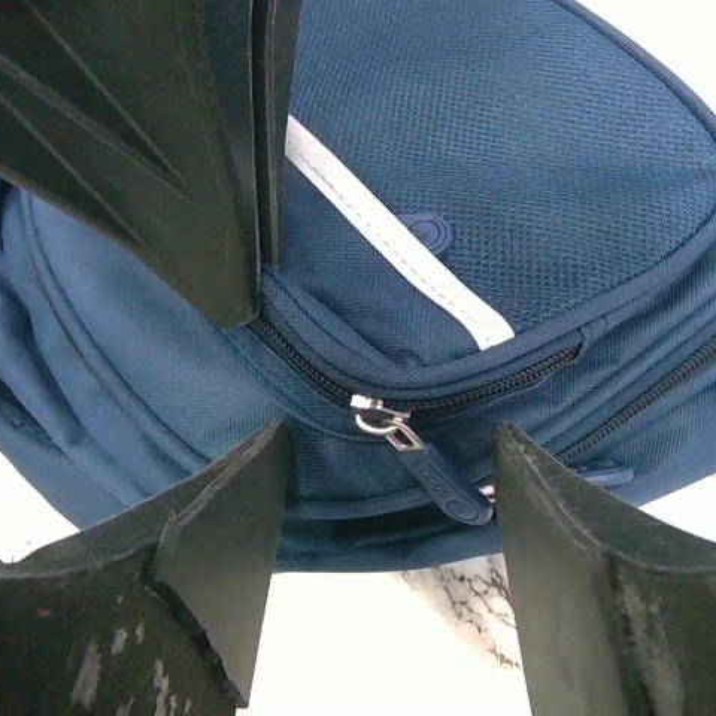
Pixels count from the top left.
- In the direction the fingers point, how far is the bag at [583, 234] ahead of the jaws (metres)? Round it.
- 0.04 metres
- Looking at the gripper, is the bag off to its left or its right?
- Right
